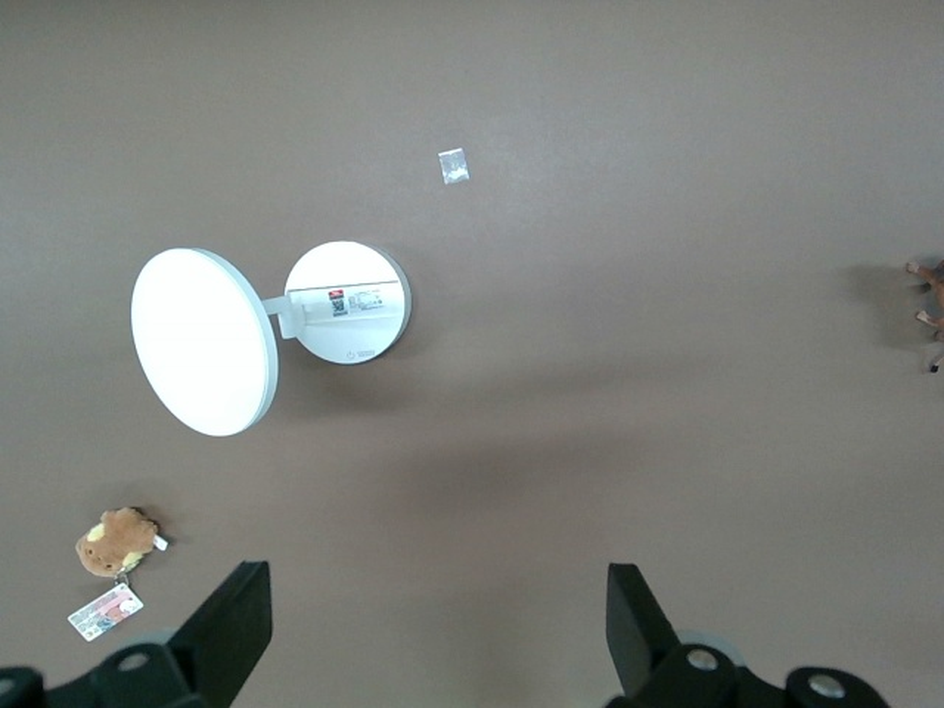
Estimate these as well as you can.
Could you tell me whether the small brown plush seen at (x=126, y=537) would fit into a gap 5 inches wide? yes
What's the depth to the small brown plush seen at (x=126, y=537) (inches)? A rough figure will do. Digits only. 24
